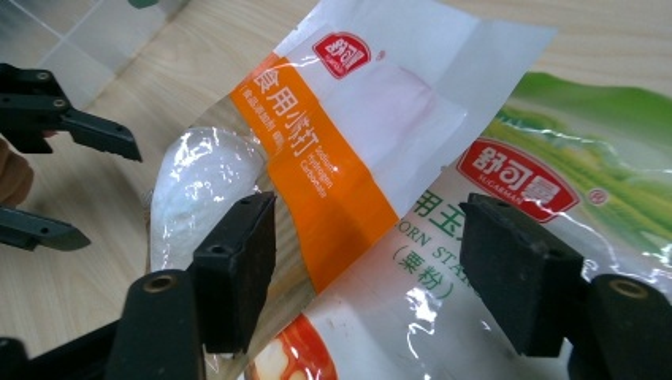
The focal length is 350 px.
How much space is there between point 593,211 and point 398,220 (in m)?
0.061

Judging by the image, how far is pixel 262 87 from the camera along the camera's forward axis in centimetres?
18.0

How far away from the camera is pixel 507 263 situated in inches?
2.93

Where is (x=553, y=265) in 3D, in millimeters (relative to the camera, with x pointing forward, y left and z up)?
(64, -41, -14)

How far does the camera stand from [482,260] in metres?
0.084

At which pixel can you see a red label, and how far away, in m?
[519, 179], 0.119 m

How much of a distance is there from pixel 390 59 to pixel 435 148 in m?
0.053

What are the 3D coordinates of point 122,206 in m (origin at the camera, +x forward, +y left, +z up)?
(0.249, 0.154, -0.012)

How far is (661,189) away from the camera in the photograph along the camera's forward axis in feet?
0.336

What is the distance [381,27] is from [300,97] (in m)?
0.052

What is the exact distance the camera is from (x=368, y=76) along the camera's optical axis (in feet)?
0.520

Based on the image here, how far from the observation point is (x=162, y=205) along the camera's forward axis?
181mm

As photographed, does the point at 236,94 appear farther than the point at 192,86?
No

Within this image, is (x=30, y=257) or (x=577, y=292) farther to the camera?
(x=30, y=257)

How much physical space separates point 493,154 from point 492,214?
0.053m

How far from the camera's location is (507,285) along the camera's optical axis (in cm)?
7.4

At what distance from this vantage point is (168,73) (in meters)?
0.303

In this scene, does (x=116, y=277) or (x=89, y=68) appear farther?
(x=89, y=68)
